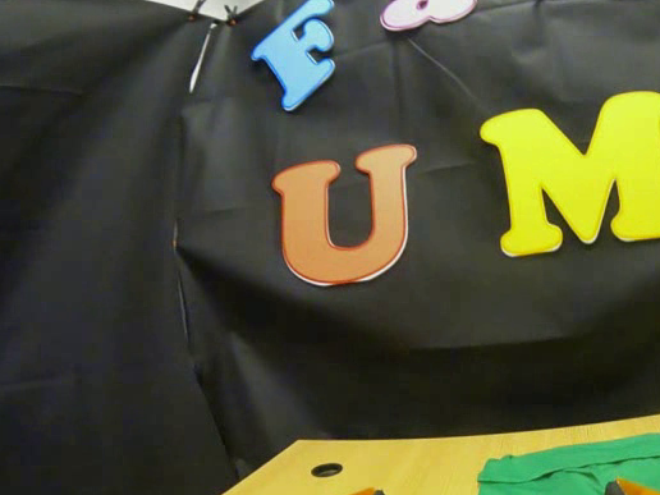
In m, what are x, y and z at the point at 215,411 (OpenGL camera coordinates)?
(-0.300, -0.398, -0.879)

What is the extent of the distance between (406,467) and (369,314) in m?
0.32

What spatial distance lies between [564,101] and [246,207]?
683 mm

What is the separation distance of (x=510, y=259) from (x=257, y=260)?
1.705ft

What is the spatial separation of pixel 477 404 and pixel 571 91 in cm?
67.1

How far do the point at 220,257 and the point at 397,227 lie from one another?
0.41 meters

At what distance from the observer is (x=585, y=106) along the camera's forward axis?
0.57m

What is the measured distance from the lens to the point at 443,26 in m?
0.76

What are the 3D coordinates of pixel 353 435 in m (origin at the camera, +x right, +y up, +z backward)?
(0.023, -0.433, -0.776)

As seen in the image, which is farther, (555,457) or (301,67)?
(301,67)

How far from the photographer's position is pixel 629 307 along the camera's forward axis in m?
0.50

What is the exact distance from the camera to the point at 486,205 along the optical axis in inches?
26.42

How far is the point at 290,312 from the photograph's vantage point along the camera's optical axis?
2.739 ft

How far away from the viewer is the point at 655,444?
1.175 ft

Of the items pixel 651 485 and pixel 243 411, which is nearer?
pixel 651 485

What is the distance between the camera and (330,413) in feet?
2.62

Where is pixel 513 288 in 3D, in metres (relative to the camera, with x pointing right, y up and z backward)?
(0.301, -0.074, -0.623)

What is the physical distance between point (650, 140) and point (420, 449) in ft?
2.40

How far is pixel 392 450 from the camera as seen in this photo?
65.1 cm

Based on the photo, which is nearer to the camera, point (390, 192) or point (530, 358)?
point (530, 358)

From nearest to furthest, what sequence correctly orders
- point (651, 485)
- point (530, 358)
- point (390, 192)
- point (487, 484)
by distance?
point (651, 485) < point (487, 484) < point (530, 358) < point (390, 192)

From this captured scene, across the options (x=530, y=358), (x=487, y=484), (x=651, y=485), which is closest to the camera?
(x=651, y=485)

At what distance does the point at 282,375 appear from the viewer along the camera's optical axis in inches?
33.52
